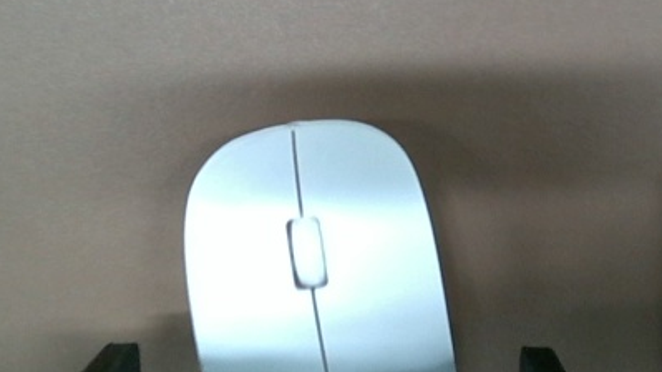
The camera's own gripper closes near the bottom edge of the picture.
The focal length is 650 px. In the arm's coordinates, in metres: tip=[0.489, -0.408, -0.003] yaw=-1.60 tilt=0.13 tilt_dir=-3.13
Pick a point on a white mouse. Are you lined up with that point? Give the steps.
White mouse: pixel (321, 311)
Going straight down, the gripper lands at: (331, 361)
Gap right in the picture ~ -0.002 m
Gap up in the picture ~ 0.021 m
Picture right, in the arm's axes = (cos(yaw), sin(yaw)) = (cos(-1.60), sin(-1.60)) = (-0.029, -1.000)
Picture up, in the arm's axes = (-sin(yaw), cos(yaw)) = (1.000, -0.029)
Move = gap right * picture right + gap up * picture up = -0.002 * (-0.029, -1.000) + 0.021 * (1.000, -0.029) = (0.021, 0.001) m
Goal = tip + move = (0.489, -0.408) + (0.021, 0.001) = (0.510, -0.407) m
Length of the move = sqrt(0.021**2 + 0.001**2) = 0.021 m
Lined up (within 0.02 m)? 0.021 >= 0.02, so no
